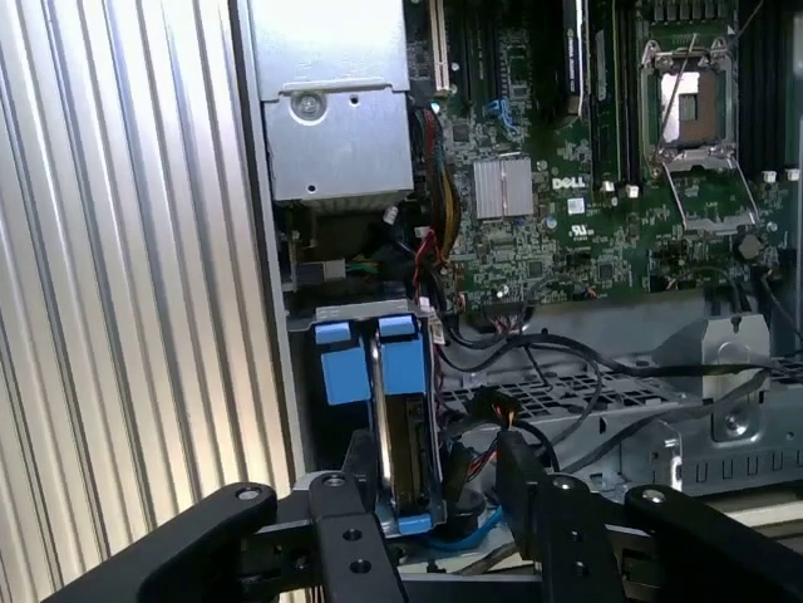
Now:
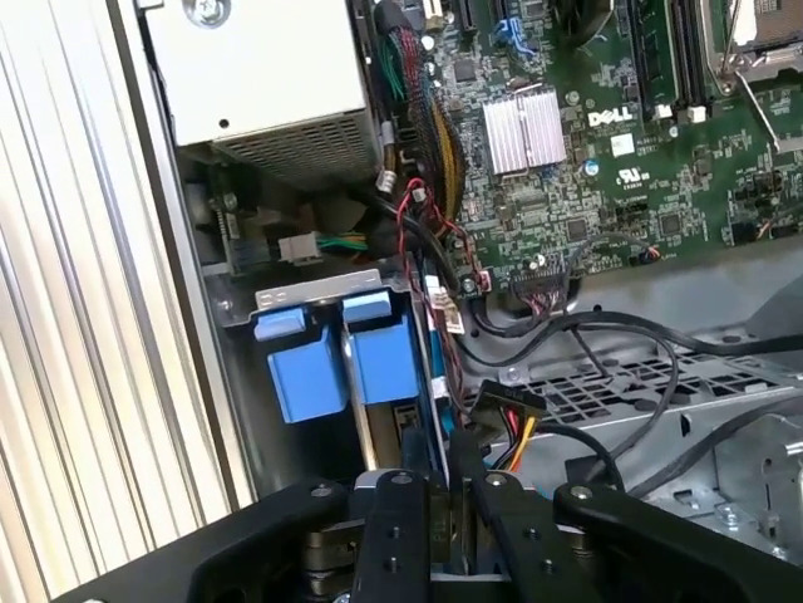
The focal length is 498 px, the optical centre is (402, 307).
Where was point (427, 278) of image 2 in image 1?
[420, 298]
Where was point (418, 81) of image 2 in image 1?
[434, 150]
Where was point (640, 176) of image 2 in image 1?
[587, 232]
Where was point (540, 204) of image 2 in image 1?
[509, 245]
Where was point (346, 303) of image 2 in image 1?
[381, 322]
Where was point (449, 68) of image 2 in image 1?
[449, 129]
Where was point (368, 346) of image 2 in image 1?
[394, 353]
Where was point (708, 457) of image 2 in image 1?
[615, 449]
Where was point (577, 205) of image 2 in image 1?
[537, 249]
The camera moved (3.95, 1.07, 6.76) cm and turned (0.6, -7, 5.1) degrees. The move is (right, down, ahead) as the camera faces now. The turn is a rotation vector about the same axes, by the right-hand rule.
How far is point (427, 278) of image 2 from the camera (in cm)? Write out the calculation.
Match in image 1: (420, 298)
Lens distortion: small
Corrected for the turn = (420, 298) rotated by (-0.6, 7, -5.1) degrees = (481, 299)
Parallax in x = 481 - 427 = 54 px
Pixels from centre = 481 - 402 = 79 px
Depth = (focal length × move right - pixels from centre × move ahead) / parallax = (498 × 3.95 - 79 × 6.76) / 54 = (1967.1 - 534.04) / 54 = 1433.06 / 54 = 26.5 cm
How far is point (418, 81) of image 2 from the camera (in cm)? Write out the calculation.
Match in image 1: (434, 150)
Lens distortion: small
Corrected for the turn = (434, 150) rotated by (-0.6, 7, -5.1) degrees = (481, 149)
Parallax in y = 149 - 81 = 68 px
Pixels from centre = 149 - 307 = -158 px
Depth = (focal length × move down - pixels from centre × move ahead) / parallax = (498 × 1.07 - (-158) × 6.76) / 68 = (532.86 - (-1068.08)) / 68 = 1600.94 / 68 = 23.5 cm
